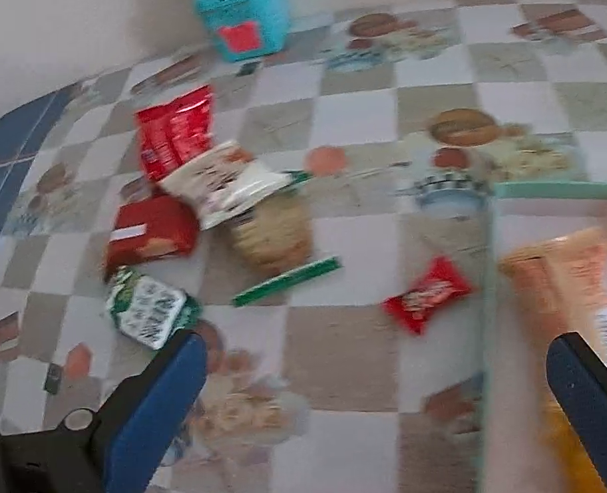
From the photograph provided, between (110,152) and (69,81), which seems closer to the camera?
(110,152)

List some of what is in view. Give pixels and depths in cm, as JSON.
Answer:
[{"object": "green-white pack", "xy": [150, 308], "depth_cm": 24.5}, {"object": "red box", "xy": [152, 235], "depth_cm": 27.5}, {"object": "white pack", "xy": [227, 183], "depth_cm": 24.8}, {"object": "green stick", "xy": [288, 281], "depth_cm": 24.3}, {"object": "small red candy", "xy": [428, 295], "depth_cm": 20.6}, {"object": "red bag", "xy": [175, 138], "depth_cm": 29.4}]

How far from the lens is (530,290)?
0.17 metres

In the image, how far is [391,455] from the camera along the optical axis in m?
0.19

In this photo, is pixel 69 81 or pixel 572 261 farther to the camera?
pixel 69 81

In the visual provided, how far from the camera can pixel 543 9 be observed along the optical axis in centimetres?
31.1

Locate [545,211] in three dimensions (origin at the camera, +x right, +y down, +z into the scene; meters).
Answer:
(0.143, -0.019, 0.212)

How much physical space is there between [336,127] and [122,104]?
286mm

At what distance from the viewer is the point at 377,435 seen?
194 mm

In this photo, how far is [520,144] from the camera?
0.823 feet

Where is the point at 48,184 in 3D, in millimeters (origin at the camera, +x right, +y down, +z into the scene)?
(-298, -63, 404)

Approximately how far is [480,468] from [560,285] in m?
0.10

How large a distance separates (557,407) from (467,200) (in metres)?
0.14

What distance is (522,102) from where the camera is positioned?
0.27 meters

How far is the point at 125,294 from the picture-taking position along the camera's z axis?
0.26 meters

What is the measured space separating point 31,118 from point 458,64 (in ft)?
2.01

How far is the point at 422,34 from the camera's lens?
344mm

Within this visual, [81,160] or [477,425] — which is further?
[81,160]
